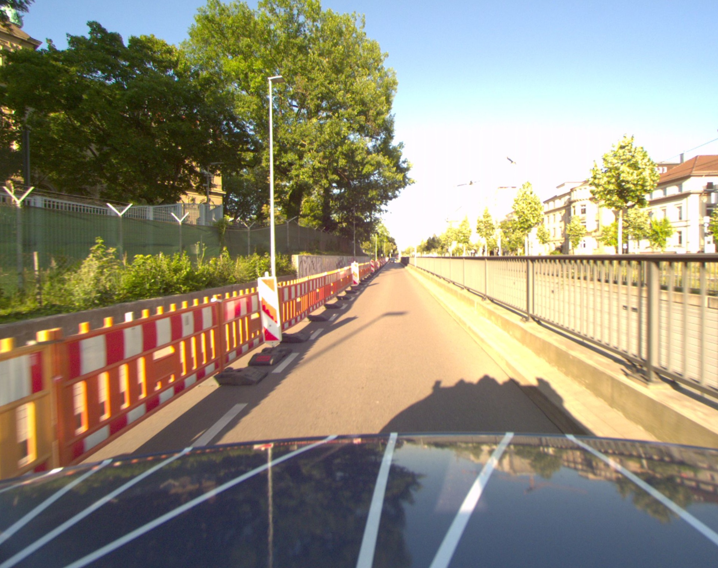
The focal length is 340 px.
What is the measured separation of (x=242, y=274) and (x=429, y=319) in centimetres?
684

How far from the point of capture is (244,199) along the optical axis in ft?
243

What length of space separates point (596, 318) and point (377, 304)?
9099mm

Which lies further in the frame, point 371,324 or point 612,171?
point 612,171

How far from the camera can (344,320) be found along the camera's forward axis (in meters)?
9.54

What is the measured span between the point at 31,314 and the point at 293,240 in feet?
54.6

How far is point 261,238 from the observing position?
726 inches

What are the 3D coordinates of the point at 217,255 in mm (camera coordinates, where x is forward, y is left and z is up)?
(14772, 5750, 1215)

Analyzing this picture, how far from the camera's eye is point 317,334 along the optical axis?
8019 millimetres

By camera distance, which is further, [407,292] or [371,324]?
[407,292]

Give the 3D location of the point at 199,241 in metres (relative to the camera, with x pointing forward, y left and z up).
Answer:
(13.63, 5.97, 1.63)

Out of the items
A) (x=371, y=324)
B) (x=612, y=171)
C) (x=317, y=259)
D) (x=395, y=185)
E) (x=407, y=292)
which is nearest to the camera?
(x=371, y=324)

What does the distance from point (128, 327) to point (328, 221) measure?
38.0 m

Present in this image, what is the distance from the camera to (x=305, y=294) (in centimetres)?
865

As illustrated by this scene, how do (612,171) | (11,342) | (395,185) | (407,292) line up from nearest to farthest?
(11,342)
(612,171)
(407,292)
(395,185)

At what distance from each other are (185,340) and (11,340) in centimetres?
284

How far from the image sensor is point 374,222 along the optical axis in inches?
1730

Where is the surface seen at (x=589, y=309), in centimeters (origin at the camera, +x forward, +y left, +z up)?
(325, -233, -26)

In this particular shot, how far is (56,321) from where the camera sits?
19.4 feet

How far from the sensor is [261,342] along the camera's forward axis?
5.65m

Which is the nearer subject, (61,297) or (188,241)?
(61,297)

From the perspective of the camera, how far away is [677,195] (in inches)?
1756

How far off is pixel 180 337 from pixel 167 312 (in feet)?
15.7
